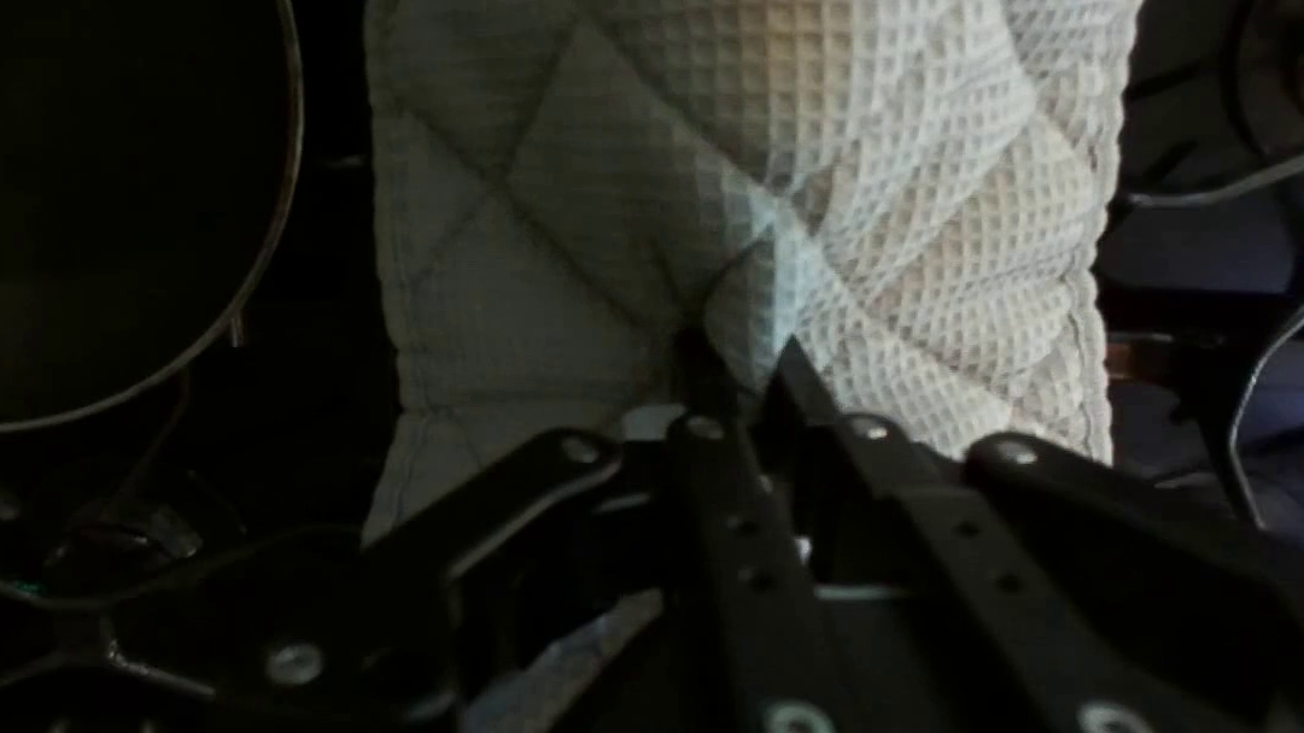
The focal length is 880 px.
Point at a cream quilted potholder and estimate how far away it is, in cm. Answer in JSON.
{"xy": [748, 77], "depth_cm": 14.7}
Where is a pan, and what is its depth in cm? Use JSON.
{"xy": [46, 53], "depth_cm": 24.6}
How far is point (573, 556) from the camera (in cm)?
12.0
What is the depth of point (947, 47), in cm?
15.4
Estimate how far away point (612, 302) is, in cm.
16.8
